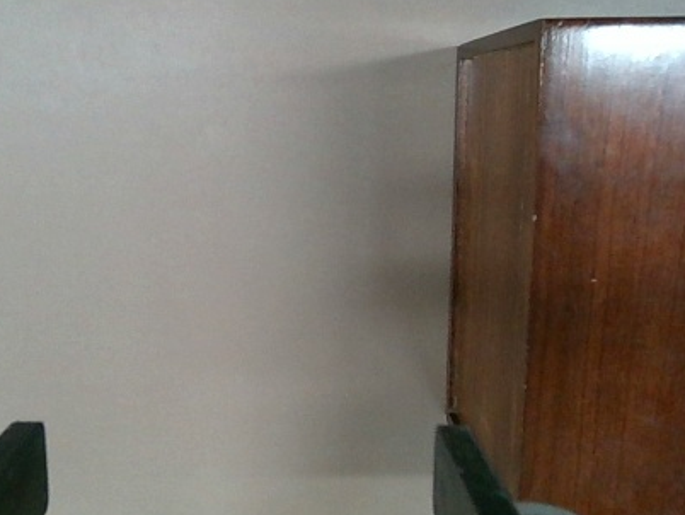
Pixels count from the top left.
[request] which one closer to camera, point 41,116 or the box near 644,289?
[reply] box near 644,289
[request] which one closer to camera, point 537,345 or point 467,321?
[reply] point 537,345
[request] which one closer to camera, point 491,36 or point 392,483?
[reply] point 491,36
[request] What is the distance between the box near 644,289 and point 467,321, measured point to point, in mm? Number only.
[reply] 176
[request] Give the 3D distance separating point 362,512 and point 491,36. (in mm) Number only.
[reply] 464
[request] From the camera's point of view, is point 362,512 more than 1000 millimeters away? Yes or no?
[reply] No
[request] point 43,314 further than 300 millimeters from cam
Yes or no?
[reply] Yes
[request] What's the as-the-crow-flies distance from point 41,116 to point 43,314, in mm? Number only.
[reply] 186
